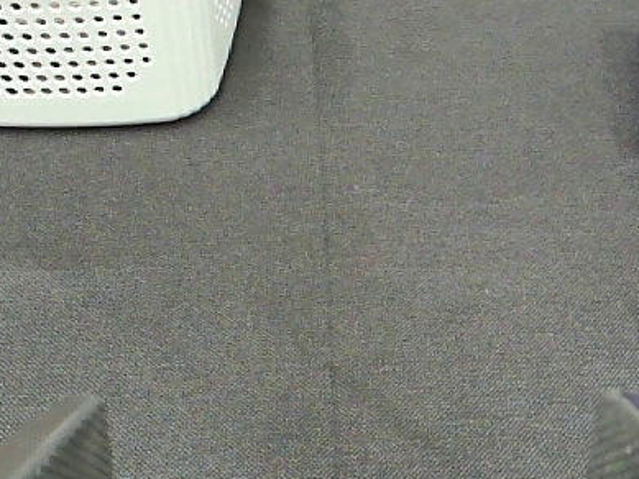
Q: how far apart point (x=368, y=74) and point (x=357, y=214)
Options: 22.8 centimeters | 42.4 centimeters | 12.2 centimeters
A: 12.2 centimeters
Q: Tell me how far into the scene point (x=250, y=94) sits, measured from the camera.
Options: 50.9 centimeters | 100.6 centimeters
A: 50.9 centimeters
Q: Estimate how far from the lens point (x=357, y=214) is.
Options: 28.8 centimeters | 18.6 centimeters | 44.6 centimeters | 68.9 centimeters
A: 44.6 centimeters
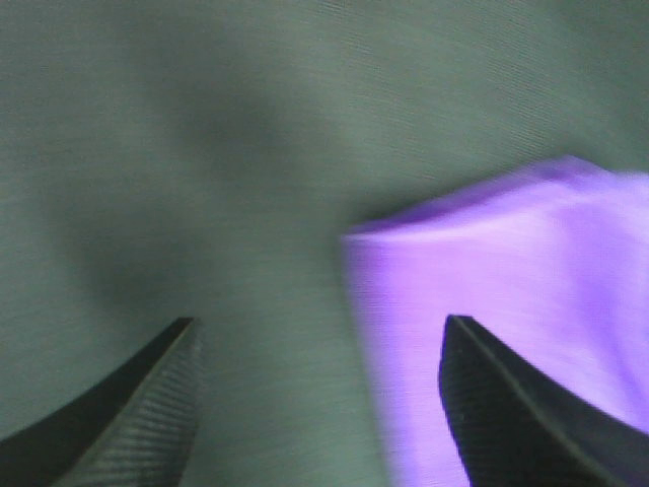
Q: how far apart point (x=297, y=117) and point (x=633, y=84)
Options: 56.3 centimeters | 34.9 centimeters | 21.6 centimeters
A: 21.6 centimeters
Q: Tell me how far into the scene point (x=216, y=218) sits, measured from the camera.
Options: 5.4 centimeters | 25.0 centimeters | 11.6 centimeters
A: 25.0 centimeters
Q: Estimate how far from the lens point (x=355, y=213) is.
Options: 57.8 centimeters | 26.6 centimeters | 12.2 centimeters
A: 26.6 centimeters
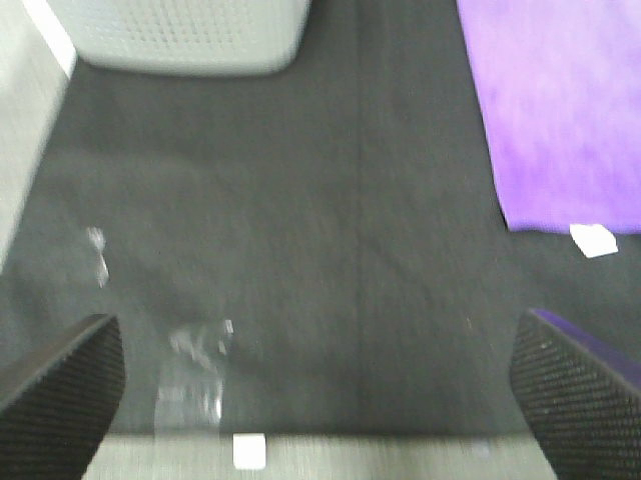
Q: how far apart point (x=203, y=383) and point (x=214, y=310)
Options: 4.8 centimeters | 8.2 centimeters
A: 4.8 centimeters
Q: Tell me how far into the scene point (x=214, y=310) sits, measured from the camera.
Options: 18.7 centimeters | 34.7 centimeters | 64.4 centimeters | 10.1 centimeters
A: 34.7 centimeters
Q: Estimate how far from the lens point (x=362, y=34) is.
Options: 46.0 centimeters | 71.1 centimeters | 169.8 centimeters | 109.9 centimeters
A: 46.0 centimeters
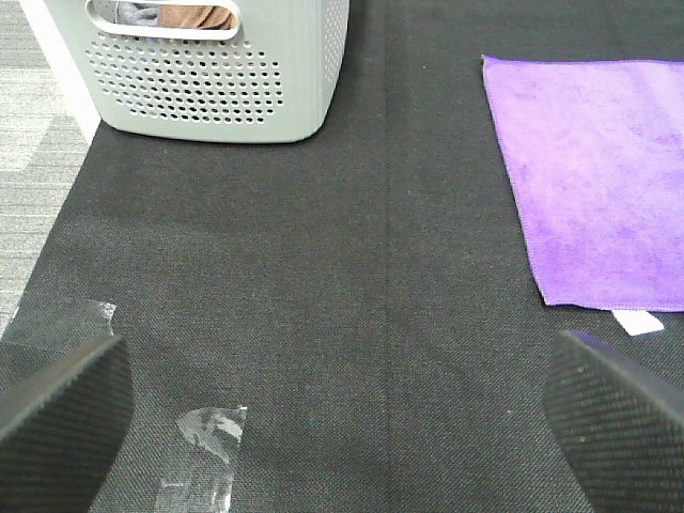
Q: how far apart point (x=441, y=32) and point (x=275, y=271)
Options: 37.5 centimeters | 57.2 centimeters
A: 37.5 centimeters
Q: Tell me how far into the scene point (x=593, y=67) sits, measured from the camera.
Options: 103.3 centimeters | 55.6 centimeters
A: 55.6 centimeters
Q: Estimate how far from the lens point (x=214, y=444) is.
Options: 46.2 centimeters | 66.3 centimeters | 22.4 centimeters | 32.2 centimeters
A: 32.2 centimeters
